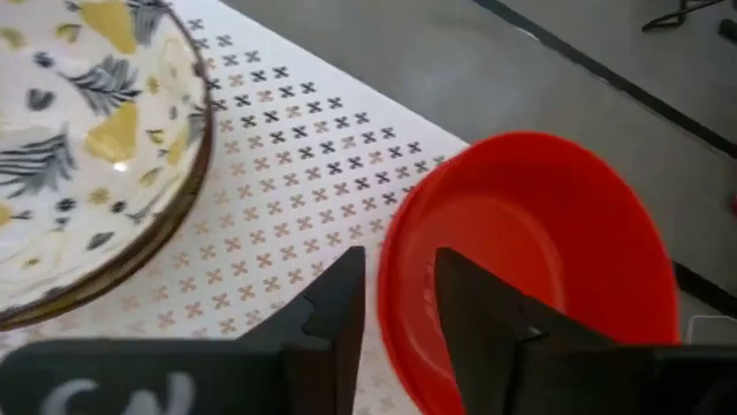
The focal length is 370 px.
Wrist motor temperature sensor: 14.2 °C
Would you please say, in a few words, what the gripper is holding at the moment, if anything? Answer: Nothing; its jaws look empty.
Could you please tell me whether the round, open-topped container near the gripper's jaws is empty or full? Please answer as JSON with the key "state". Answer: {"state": "empty"}
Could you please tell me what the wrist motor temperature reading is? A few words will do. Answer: 14.2 °C
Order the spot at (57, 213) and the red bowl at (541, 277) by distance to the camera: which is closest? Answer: The spot at (57, 213)
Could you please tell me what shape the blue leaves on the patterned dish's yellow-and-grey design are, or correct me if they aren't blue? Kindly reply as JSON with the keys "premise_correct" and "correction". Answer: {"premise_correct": false, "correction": "The feathery leaves on the patterned dish are dark grey, not blue."}
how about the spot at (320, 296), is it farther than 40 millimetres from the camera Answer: Yep
